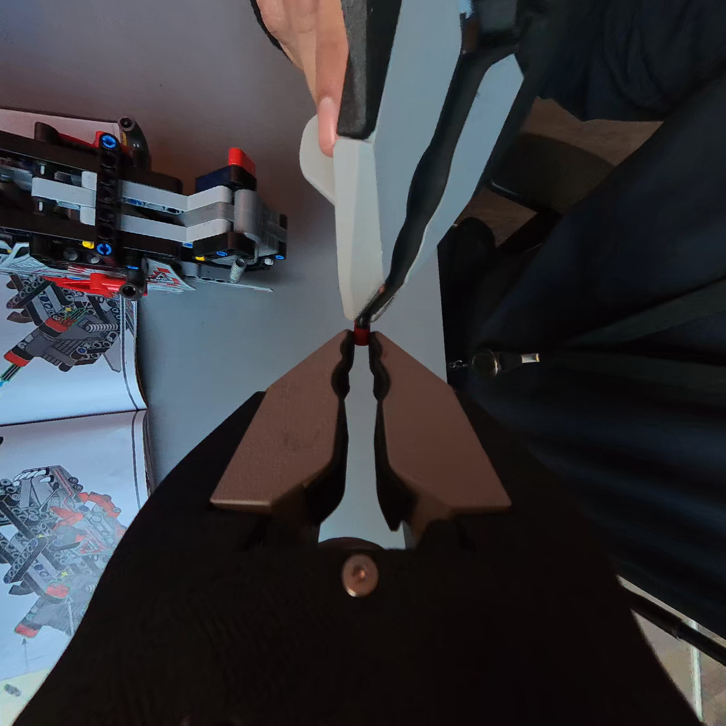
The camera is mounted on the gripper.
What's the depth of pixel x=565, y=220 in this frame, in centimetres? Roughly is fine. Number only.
27
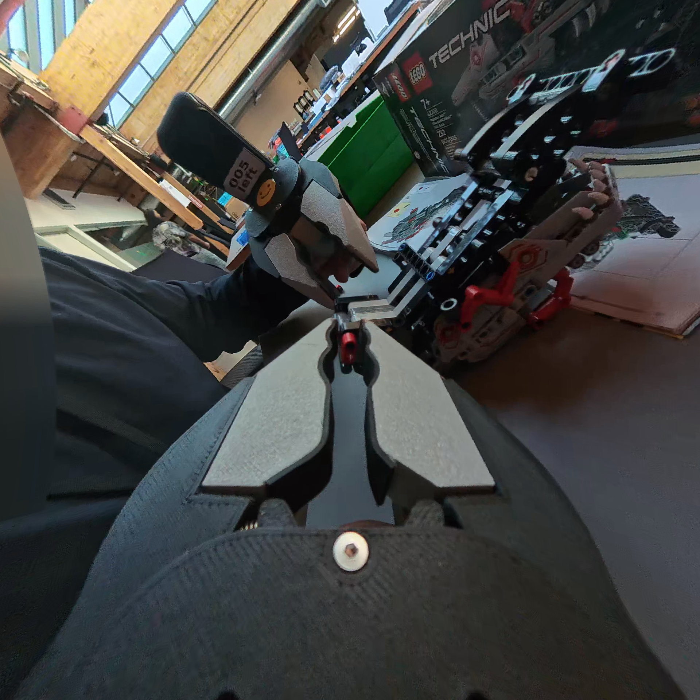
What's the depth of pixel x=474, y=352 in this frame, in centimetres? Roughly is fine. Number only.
18
